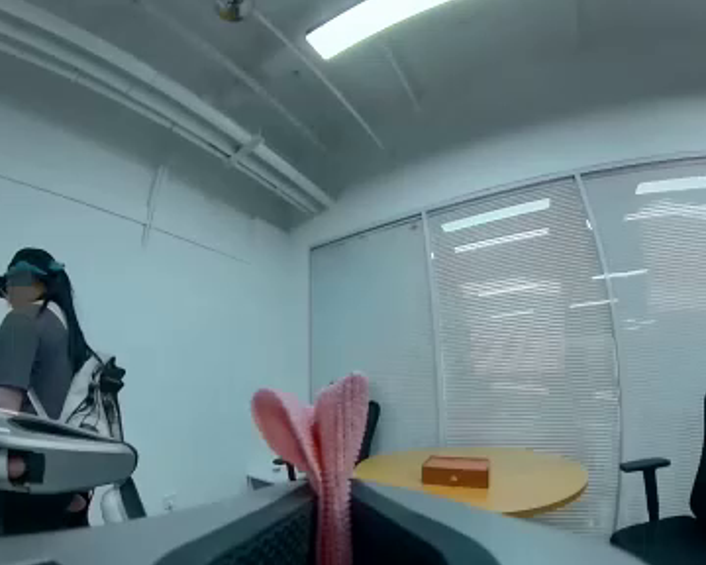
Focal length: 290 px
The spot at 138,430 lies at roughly 1.4 m from the camera.
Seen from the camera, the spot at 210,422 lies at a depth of 1.8 m.
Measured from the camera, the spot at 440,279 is 2.1 m away.
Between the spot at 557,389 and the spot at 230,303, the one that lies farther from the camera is the spot at 230,303.
